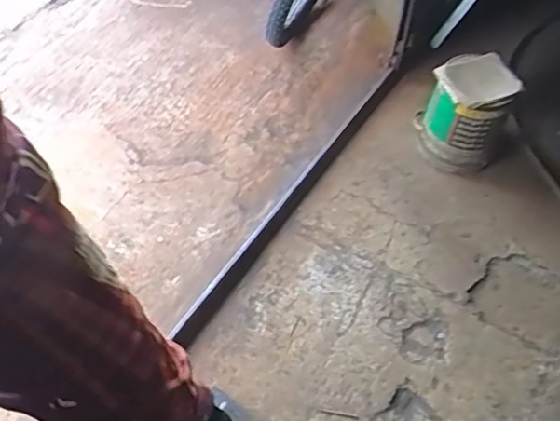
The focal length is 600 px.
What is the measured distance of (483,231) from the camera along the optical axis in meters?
1.331

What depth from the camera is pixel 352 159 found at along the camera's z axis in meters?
1.447

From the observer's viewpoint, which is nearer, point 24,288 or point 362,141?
point 24,288

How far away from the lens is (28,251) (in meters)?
0.297

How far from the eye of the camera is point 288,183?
1.449 meters

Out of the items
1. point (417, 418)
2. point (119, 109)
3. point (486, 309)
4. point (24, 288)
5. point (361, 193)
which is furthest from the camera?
point (119, 109)

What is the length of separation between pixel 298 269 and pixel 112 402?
0.970m

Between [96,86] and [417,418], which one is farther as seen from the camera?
[96,86]

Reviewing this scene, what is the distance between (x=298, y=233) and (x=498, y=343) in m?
0.473

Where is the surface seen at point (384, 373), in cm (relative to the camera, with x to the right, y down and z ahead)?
(20.3, 31.8, 116.1)

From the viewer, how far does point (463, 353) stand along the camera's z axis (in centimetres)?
117.7

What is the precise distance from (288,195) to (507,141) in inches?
20.22

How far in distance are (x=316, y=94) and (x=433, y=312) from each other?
0.666 m

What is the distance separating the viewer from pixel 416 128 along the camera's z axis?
1.432m

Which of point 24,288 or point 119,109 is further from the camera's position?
point 119,109

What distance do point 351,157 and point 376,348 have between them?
479 millimetres

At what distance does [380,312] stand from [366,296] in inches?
1.77

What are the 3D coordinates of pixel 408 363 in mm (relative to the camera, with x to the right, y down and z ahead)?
(252, 301, 1172)

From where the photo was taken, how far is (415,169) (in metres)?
1.448

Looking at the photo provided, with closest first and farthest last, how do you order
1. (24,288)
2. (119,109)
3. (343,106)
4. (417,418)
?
1. (24,288)
2. (417,418)
3. (343,106)
4. (119,109)

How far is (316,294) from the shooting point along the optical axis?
1.259 metres

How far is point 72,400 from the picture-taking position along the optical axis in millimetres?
331

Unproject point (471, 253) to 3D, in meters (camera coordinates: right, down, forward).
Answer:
(0.419, 0.095, 1.310)
